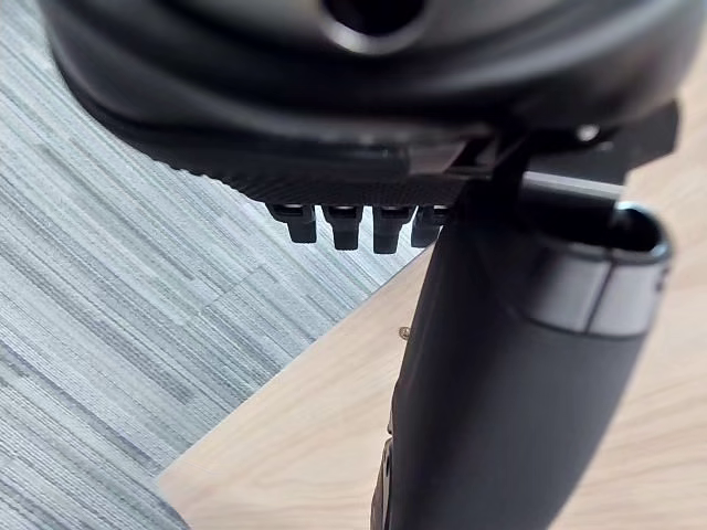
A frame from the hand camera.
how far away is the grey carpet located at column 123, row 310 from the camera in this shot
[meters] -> About 0.687m.
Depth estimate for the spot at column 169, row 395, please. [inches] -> 26.0in from the camera.
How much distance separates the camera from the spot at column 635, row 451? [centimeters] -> Around 16.1cm.
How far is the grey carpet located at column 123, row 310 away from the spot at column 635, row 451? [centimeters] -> Estimated: 83.3cm.
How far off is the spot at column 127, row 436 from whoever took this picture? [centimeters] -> The spot at column 127, row 436 sits about 58.8cm away.
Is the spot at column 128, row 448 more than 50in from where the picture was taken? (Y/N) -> N
